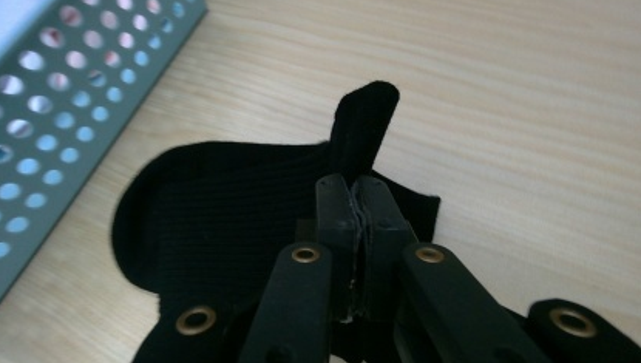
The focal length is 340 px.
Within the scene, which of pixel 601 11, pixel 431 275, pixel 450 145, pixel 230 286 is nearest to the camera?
pixel 431 275

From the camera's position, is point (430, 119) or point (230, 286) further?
point (430, 119)

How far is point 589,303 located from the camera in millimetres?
154

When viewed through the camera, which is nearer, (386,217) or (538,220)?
(386,217)

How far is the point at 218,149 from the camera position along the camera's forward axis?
20.3 centimetres

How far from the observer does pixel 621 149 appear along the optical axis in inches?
7.03

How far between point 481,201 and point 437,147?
1.49 inches

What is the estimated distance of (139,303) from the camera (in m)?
0.180

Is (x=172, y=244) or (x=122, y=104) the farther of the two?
(x=122, y=104)

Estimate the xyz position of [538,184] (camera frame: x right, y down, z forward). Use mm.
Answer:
(115, 2, 177)

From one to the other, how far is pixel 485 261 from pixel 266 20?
21.6cm

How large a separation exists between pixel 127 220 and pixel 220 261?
0.065m

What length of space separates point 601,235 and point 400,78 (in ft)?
0.446

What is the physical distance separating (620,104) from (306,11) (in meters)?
0.205

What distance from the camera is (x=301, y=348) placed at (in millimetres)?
48

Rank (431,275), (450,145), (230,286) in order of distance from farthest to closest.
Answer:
(450,145) > (230,286) > (431,275)

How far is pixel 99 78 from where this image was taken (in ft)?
0.637

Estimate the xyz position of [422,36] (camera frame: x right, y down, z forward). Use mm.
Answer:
(68, -97, 224)

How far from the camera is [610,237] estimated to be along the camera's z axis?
163 millimetres

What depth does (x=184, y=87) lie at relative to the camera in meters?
0.232

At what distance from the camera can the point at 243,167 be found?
0.633 ft

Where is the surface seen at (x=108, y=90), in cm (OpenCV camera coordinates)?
(-12.9, -5.6, 20.2)

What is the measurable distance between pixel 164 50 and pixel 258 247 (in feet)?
0.521
